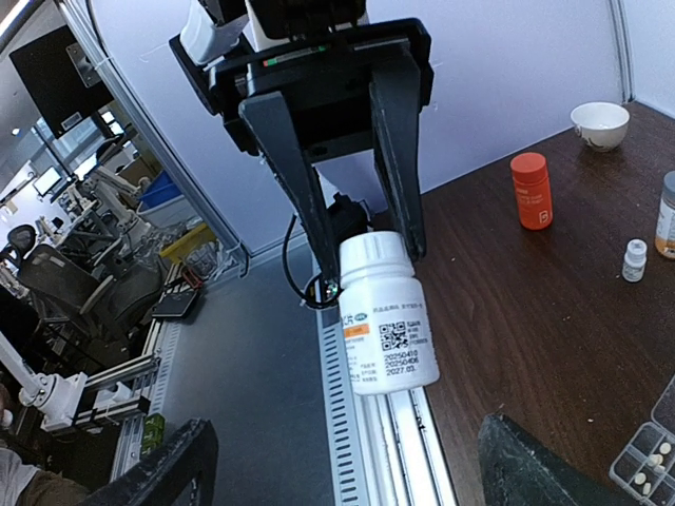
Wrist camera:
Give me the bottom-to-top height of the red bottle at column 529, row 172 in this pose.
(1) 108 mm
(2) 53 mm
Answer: (1) 108 mm
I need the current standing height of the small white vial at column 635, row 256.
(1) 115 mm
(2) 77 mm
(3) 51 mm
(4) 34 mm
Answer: (3) 51 mm
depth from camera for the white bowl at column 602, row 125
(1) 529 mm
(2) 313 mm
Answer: (1) 529 mm
